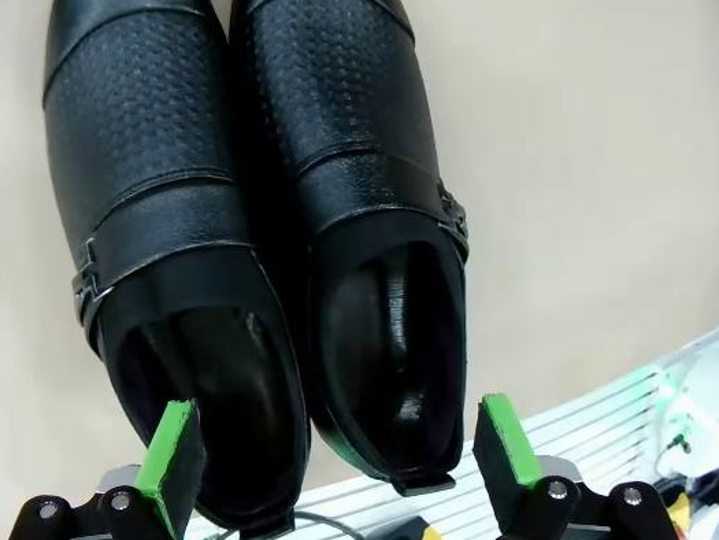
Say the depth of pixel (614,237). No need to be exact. 12 inches
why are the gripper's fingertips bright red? they aren't red, they're green
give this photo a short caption gripper reaching toward a pair of shoes
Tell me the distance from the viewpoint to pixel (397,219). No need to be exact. 6 inches
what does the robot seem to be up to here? probably picking up or arranging footwear
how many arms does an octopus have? eight
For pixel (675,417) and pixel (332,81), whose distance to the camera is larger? pixel (675,417)
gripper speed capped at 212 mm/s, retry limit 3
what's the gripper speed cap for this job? 212 mm/s
